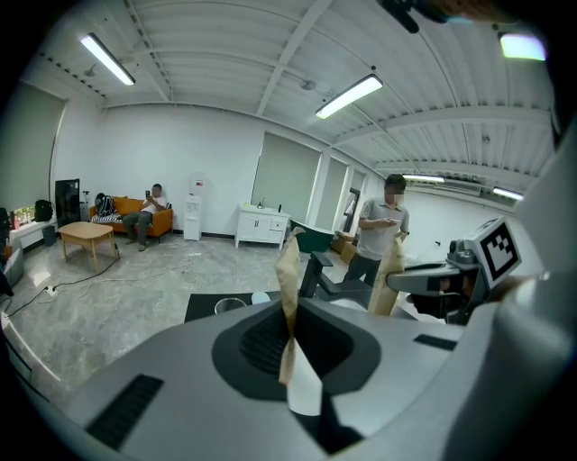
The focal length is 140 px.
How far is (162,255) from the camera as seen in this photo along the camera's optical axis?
1599 millimetres

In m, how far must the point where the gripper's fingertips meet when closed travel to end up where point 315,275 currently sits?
0.357

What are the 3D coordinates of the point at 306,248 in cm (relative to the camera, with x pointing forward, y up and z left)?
(315.9, -39.2, -40.3)

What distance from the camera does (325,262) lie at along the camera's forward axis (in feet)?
1.339

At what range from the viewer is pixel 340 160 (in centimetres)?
344.6

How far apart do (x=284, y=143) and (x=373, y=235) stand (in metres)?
2.861

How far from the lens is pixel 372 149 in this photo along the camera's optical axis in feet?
9.244

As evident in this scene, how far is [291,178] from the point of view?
10.428 ft

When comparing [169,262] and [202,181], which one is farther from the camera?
[202,181]

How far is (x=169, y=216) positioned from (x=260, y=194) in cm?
196.3

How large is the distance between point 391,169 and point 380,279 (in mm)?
4415

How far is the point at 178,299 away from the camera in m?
1.050

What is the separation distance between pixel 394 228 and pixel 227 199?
2.875 m

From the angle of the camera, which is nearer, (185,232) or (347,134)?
(185,232)

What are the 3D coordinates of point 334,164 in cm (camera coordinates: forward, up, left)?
(347.4, 191.2, -128.8)

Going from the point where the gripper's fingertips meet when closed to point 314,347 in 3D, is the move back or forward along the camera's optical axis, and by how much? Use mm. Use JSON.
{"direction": "back", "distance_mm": 32}

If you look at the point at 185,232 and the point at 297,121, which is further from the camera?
the point at 297,121

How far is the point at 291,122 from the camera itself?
2.499 m

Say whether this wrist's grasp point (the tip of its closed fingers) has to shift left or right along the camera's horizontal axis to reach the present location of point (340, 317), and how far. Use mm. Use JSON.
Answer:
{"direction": "right", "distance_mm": 25}

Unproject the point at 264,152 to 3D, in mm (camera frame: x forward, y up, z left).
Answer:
(2755, 1783, 540)

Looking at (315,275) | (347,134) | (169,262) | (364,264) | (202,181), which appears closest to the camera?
(315,275)

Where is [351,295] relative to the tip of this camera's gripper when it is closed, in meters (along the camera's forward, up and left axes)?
(0.444, -0.235, -0.274)

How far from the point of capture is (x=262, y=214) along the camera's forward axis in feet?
8.453

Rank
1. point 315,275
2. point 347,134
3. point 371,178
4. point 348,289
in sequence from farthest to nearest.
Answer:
1. point 371,178
2. point 347,134
3. point 348,289
4. point 315,275

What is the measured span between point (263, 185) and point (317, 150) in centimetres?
172.5

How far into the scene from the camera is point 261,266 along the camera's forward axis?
209.8 cm

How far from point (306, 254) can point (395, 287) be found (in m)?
2.933
